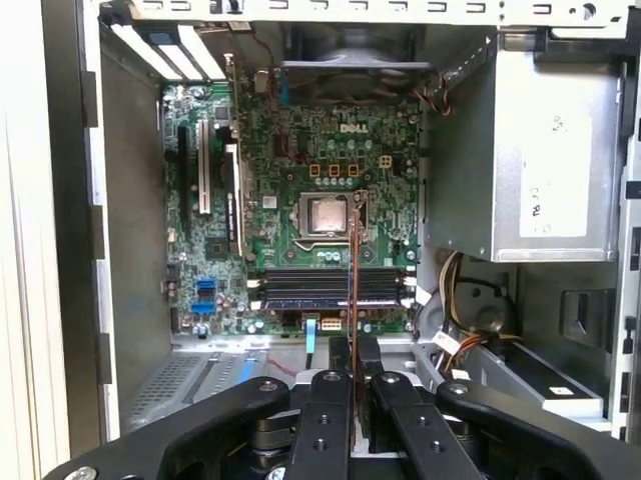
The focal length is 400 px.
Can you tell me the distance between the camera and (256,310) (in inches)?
15.47

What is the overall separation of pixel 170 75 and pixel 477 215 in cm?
29.0

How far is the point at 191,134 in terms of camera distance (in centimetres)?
37.5

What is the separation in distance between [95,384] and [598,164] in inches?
13.30

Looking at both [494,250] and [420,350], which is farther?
[420,350]

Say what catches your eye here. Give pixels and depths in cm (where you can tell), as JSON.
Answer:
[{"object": "ram", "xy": [352, 271]}, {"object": "silver processor", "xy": [327, 212], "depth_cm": 38.1}, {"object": "metal power supply box", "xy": [551, 149], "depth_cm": 24.4}]

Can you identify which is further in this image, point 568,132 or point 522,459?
point 568,132

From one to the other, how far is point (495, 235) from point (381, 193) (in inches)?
6.05

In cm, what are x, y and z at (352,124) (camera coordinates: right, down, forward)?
(3.0, -11.5, 38.0)

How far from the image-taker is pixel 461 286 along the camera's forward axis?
1.331ft

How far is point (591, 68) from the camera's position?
0.24 metres

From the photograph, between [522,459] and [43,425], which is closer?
[522,459]

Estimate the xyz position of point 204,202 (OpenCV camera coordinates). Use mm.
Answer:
(-109, -39, 370)

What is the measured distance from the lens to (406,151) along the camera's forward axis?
0.38 metres

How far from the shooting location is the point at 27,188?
0.39 m

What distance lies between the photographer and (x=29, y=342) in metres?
0.41

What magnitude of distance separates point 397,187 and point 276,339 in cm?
19.6

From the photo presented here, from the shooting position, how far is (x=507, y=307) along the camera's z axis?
409 millimetres
